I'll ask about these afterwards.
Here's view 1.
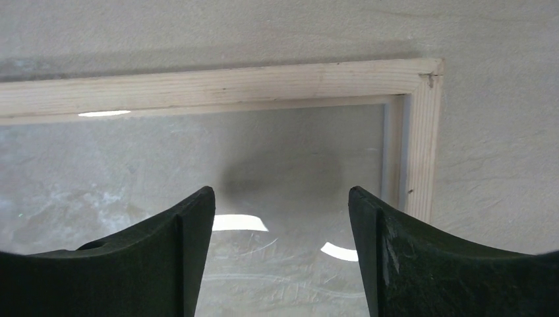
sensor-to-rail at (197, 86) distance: 144 mm
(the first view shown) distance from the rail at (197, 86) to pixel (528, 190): 194 mm
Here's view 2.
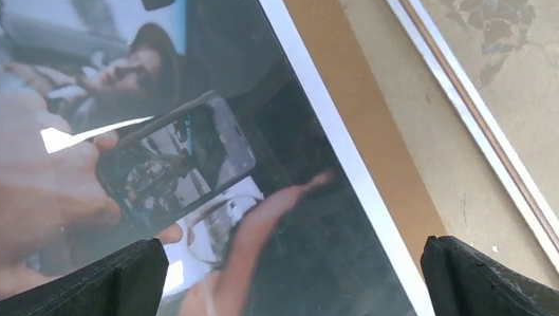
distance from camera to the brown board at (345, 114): 359 mm
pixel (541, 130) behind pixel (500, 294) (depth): 286 mm
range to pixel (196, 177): 341 mm
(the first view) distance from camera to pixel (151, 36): 138 mm
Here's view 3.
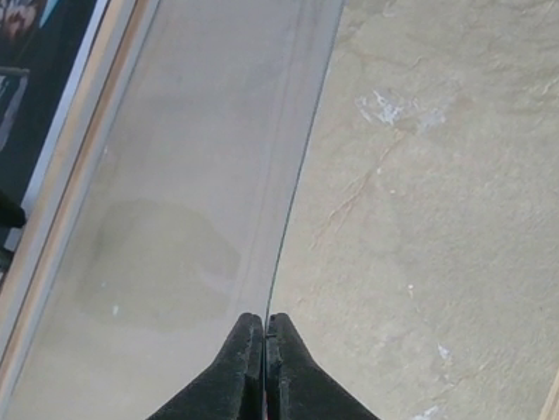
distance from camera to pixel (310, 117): 291 mm
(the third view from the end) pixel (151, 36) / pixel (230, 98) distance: 48 mm
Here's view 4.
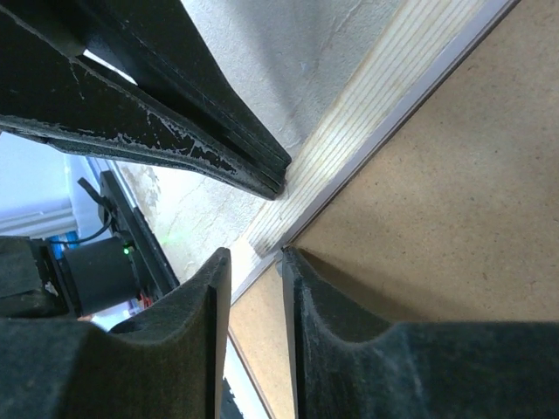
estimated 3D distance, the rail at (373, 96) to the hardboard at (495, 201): 36 mm
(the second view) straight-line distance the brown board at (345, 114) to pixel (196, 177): 125 mm
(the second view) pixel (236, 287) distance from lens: 334 mm
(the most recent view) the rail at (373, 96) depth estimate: 92 mm
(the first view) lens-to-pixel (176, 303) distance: 96 mm
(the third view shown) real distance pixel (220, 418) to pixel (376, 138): 199 mm
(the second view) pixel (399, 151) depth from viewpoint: 361 mm
